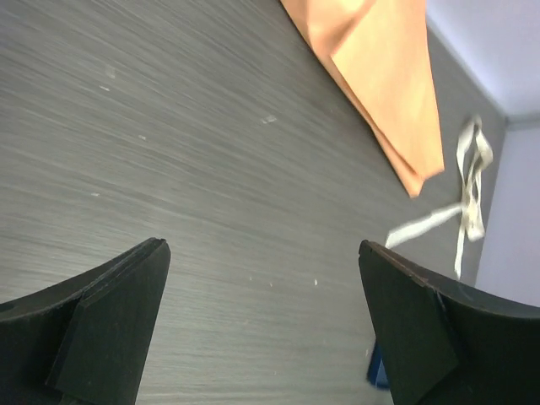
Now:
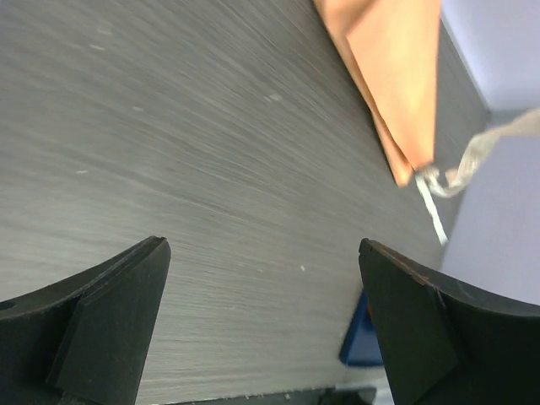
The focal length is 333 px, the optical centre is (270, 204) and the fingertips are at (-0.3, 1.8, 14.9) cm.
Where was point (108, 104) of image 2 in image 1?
[116, 134]
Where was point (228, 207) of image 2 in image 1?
[234, 224]
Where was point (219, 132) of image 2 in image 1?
[220, 154]
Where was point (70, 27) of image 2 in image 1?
[81, 74]
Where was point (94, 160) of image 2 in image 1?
[106, 183]
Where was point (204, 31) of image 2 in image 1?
[198, 66]
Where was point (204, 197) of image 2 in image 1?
[210, 214]
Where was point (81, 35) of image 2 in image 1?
[91, 79]
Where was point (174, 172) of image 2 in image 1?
[179, 192]
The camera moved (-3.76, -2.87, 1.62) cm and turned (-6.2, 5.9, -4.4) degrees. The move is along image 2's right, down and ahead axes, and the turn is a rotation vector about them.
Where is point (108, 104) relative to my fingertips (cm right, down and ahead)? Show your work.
Match in image 1: (116, 134)
Lens distortion: small
Corrected for the turn = (116, 134) rotated by (6.2, -5.9, 4.4) degrees = (74, 76)
Shift in x = 74 - 108 = -34 px
Pixels from centre = 74 - 270 = -196 px
Depth = (focal length * move right - pixels from centre * move ahead) / shift = (333 * (-3.76) - (-196) * 1.62) / (-34) = (-1252.08 - (-317.52)) / (-34) = -934.56 / (-34) = 27.5 cm
Right of the camera: about -13.5 cm
Down from the camera: about -8.3 cm
From the fingertips = (right, down, depth) - fingertips = (-13.5, -8.3, 27.5) - (-0.3, 1.8, 14.9) = (-13.2, -10.1, 12.6) cm
If I closed now, would that point be between the fingertips? no
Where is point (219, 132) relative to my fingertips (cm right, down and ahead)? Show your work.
Match in image 1: (220, 154)
Lens distortion: small
Corrected for the turn = (220, 154) rotated by (6.2, -5.9, 4.4) degrees = (188, 110)
Shift in x = 188 - 219 = -31 px
Pixels from centre = 188 - 270 = -82 px
Depth = (focal length * move right - pixels from centre * move ahead) / shift = (333 * (-3.76) - (-82) * 1.62) / (-31) = (-1252.08 - (-132.84)) / (-31) = -1119.24 / (-31) = 36.1 cm
Right of the camera = (x - centre x) * depth / focal length = (219 - 270) * 36.1 / 333 = -5.5 cm
Down from the camera = (y - centre y) * depth / focal length = (132 - 204) * 36.1 / 333 = -7.8 cm
From the fingertips = (right, down, depth) - fingertips = (-5.5, -7.8, 36.1) - (-0.3, 1.8, 14.9) = (-5.2, -9.6, 21.2) cm
If I closed now, would that point be between the fingertips? no
